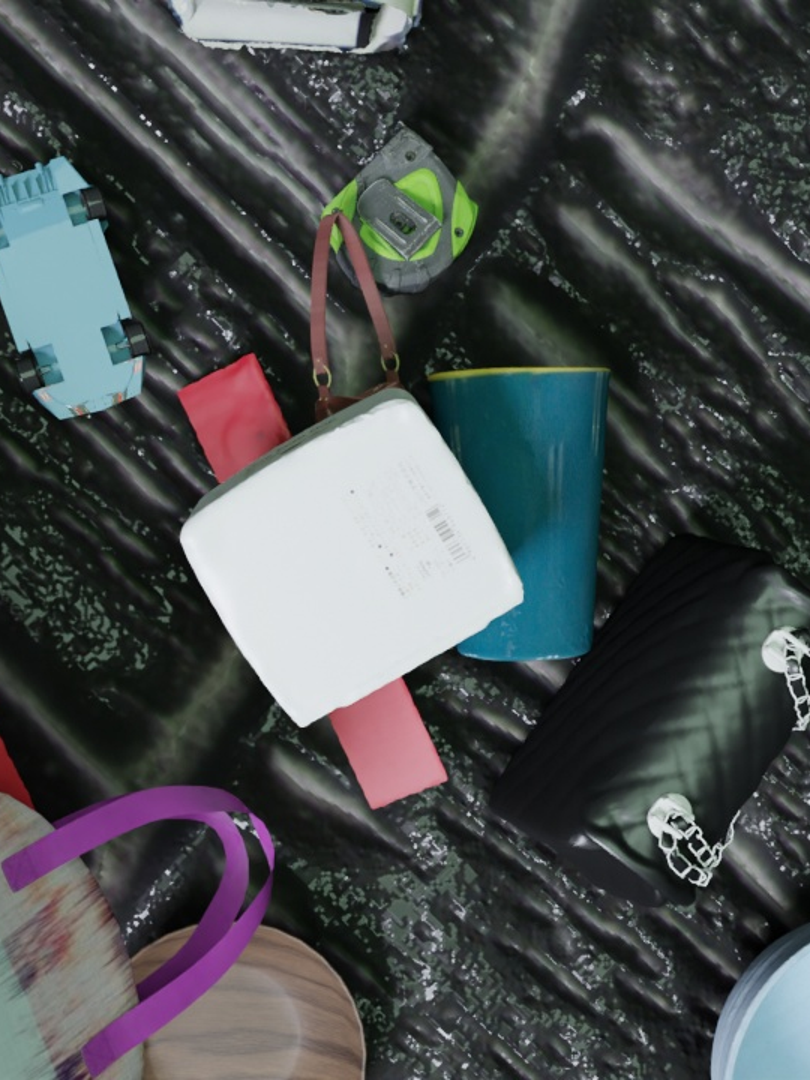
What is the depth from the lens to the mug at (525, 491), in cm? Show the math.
Edge pixels: (518, 367), (518, 661)
Real span parallel to the image plane ~ 12.7 cm
Span in the image = 661 - 367 = 294 px
Focal length ~ 1380 px
Distance from the camera = focal length * real span / span in the image = 1380 * 12.7 / 294 = 59.6 cm
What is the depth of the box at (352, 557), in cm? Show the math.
Edge pixels: (226, 630), (471, 483)
Real span parallel to the image plane ~ 11.5 cm
Span in the image = sqrt((471 - 226)**2 + (630 - 483)**2) = 286 px
Distance from the camera = focal length * real span / span in the image = 1380 * 11.5 / 286 = 55.5 cm
